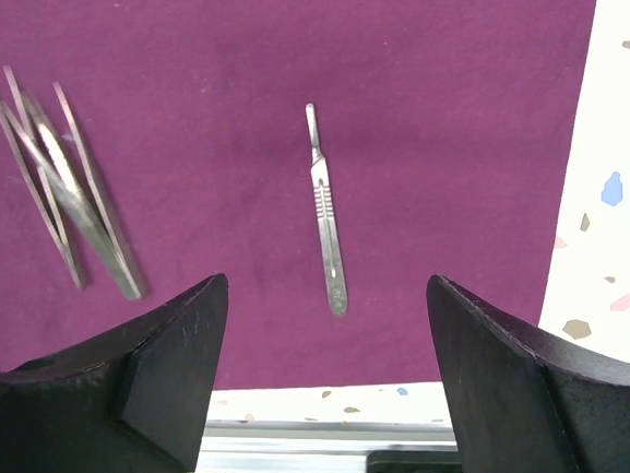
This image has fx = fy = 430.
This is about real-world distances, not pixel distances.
Judging from the image, how far is point (x=597, y=109) from point (x=173, y=426)? Round it.
=> 10 inches
Which one is deeper in the image, point (x=478, y=120) or point (x=500, y=328)?
=> point (x=478, y=120)
Tell me if point (x=495, y=168) is nearer to the camera than 5 inches.
=> nope
Find the depth of point (x=173, y=426). Round it.
=> 4 inches
Seen from the camera, which is farther off, point (x=597, y=109) or point (x=558, y=403)?
=> point (x=597, y=109)
the depth at point (x=253, y=126)? Round it.
=> 9 inches
If you stretched a string from point (x=478, y=120) straight to point (x=558, y=403), how long would it be? Round it.
=> 7 inches
What is the true 3D distance from point (x=495, y=168) to point (x=253, y=126)? Round it.
=> 5 inches
